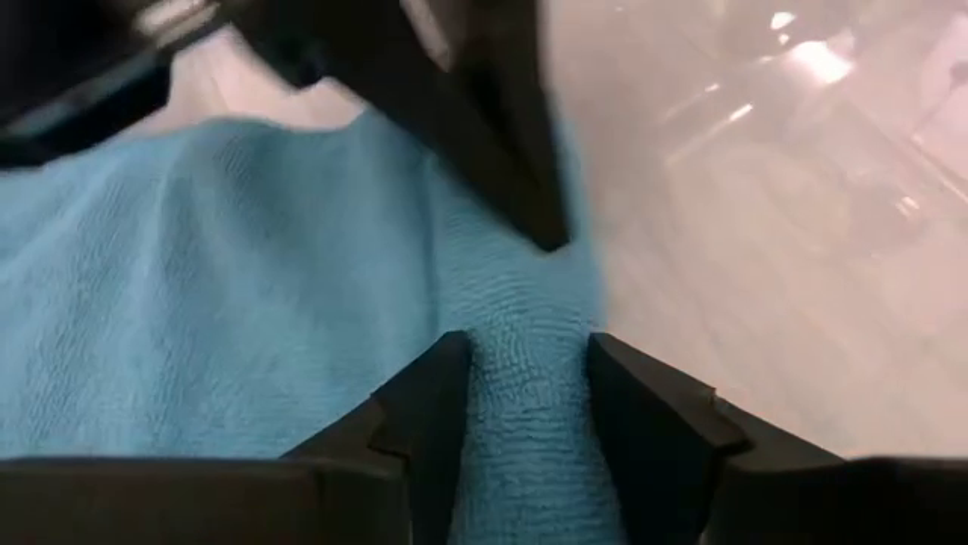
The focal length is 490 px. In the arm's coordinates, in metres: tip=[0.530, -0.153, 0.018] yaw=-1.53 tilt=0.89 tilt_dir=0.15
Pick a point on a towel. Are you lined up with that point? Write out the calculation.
Towel: at (522, 441)
Going straight down, the gripper lands at: (533, 363)
Gap right in the image ≈ -0.003 m
Gap up in the image ≈ -0.017 m
Image right, in the arm's axes = (cos(yaw), sin(yaw)) = (cos(-1.53), sin(-1.53)) = (0.041, -0.999)
Image up, in the arm's axes = (-sin(yaw), cos(yaw)) = (0.999, 0.041)
Move = gap right × image right + gap up × image up = -0.003 × (0.041, -0.999) + (-0.017) × (0.999, 0.041) = (-0.017, 0.002) m
Goal = tip + move = (0.530, -0.153) + (-0.017, 0.002) = (0.513, -0.151) m
Distance to move = √((-0.017)² + 0.002²) = 0.017 m
Lined up (within 0.02 m)? 0.017 < 0.02, so yes
